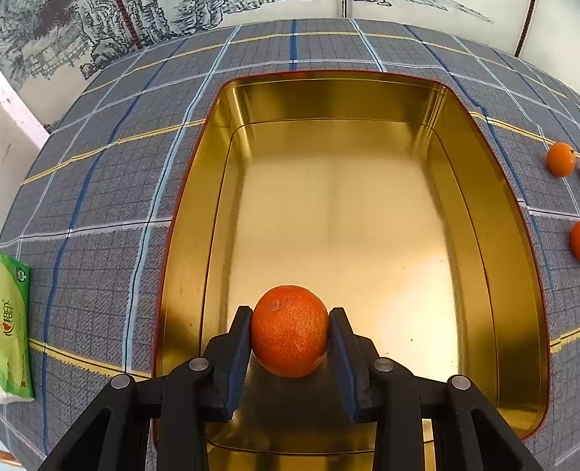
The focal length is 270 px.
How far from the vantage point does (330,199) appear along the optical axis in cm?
17.1

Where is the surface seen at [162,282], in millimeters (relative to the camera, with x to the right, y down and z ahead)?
(-53, 19, 100)

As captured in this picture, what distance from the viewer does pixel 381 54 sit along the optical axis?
0.896 feet

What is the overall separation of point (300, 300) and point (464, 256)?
0.386 feet

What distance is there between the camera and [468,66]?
0.27m

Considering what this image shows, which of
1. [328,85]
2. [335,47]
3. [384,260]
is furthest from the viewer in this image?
[335,47]

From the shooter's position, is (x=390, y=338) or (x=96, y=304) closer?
(x=390, y=338)

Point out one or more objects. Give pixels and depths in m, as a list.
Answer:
- plaid cloth [95, 212]: 0.190 m
- gold tin [516, 255]: 0.103 m

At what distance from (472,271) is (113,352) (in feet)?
0.79

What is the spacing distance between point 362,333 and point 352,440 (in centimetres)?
6.1

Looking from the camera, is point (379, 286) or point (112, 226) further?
point (112, 226)

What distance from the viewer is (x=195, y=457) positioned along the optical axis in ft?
0.12

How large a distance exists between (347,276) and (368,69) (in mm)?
246

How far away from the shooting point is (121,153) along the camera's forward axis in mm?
223

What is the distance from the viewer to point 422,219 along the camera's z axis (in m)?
0.16

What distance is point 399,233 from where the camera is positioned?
156 mm

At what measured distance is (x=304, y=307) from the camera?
0.333ft

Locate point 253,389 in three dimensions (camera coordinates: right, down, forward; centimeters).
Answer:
(-1.9, 8.1, 12.1)
